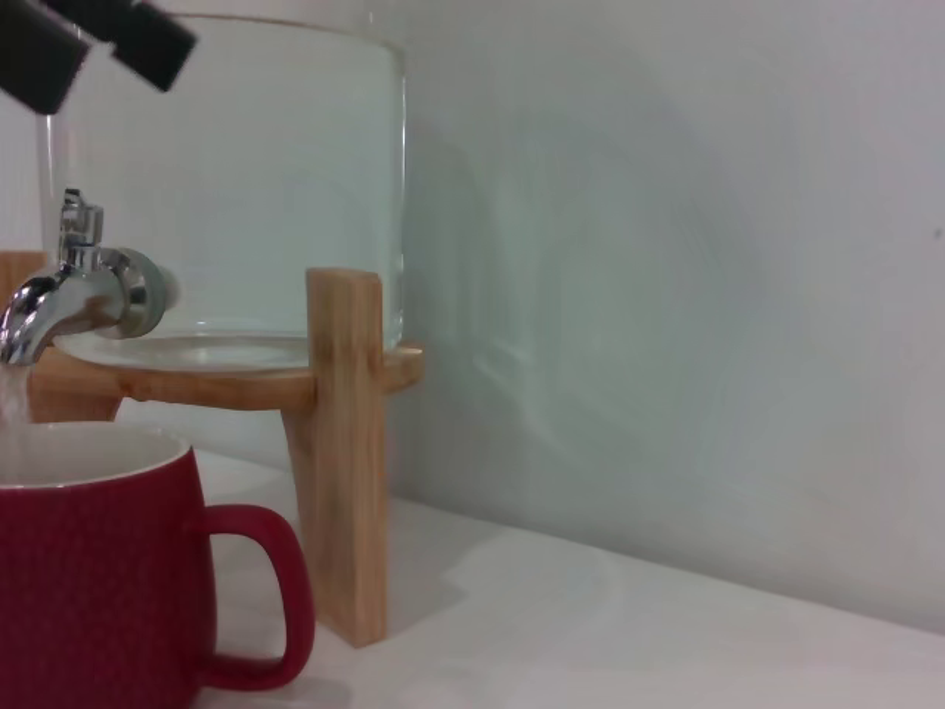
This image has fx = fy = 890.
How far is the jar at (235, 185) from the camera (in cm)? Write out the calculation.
True size ≈ 13.9 cm
Endpoints: (45, 185), (402, 185)
Apparent size = 402 - 45 = 357 px
Distance from the camera = focal length * true size / apparent size = 890 * 13.9 / 357 = 34.7 cm
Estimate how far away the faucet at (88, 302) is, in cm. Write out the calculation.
True size ≈ 4.3 cm
Endpoints: (35, 274), (145, 333)
Apparent size = sqrt((145 - 35)^2 + (333 - 274)^2) = 125 px
Distance from the camera = focal length * true size / apparent size = 890 * 4.3 / 125 = 30.6 cm
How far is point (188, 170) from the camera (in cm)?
33.2
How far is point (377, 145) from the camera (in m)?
0.36
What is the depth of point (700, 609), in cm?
39.7
